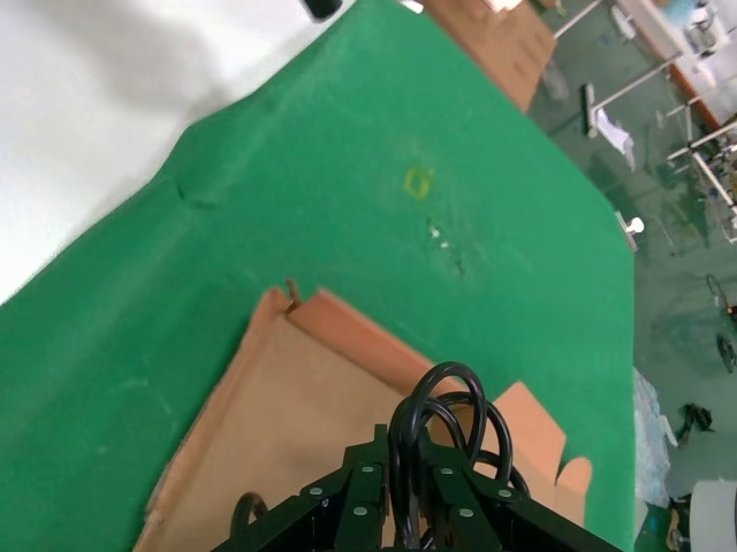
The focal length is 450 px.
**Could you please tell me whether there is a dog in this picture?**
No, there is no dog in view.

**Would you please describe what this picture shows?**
The picture looks down past a black gripper with looped black cables at an open cardboard box on a green surface, with a white surface at the upper left and a cluttered greenish floor with metal frame legs on the right.

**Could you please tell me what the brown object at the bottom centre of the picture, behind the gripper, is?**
It is an open cardboard box.

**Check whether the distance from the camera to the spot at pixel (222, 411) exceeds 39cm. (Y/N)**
N.

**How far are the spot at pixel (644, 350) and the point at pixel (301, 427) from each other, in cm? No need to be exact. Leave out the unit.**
266

